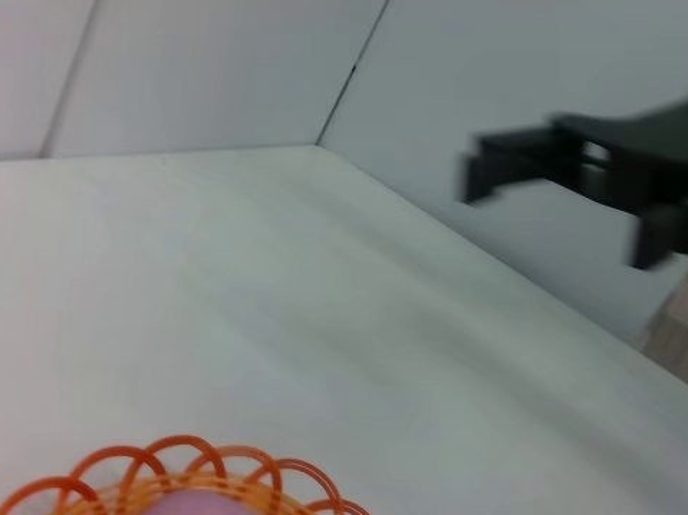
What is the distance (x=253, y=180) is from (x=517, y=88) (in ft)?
0.839

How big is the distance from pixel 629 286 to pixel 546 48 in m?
0.226

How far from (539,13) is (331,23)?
18.2 cm

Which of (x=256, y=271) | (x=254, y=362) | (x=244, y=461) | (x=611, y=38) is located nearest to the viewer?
(x=244, y=461)

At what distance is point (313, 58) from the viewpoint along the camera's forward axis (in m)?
0.770

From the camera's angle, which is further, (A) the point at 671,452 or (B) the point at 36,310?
(A) the point at 671,452

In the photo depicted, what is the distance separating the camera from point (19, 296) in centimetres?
43.9

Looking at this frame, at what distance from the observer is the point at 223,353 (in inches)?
18.82

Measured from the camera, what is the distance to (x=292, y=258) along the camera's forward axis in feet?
2.071

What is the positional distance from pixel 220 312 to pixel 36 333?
0.403 feet

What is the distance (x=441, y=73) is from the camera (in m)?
0.826

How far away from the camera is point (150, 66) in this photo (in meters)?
0.599

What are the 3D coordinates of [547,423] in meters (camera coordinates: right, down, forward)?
(0.137, 0.112, 0.587)

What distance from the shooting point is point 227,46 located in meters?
0.656

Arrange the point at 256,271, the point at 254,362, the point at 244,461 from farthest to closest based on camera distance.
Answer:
the point at 256,271 > the point at 254,362 > the point at 244,461

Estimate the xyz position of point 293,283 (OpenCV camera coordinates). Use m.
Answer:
(-0.034, 0.018, 0.597)

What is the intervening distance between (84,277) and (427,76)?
17.83 inches

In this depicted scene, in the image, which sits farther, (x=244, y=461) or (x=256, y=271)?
(x=256, y=271)

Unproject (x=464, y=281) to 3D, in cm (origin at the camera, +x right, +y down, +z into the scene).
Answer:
(10.4, 2.1, 75.4)

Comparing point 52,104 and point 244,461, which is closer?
point 244,461

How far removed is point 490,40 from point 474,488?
46.0cm

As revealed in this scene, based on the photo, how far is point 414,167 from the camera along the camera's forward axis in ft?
2.820

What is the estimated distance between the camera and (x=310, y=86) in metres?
0.794
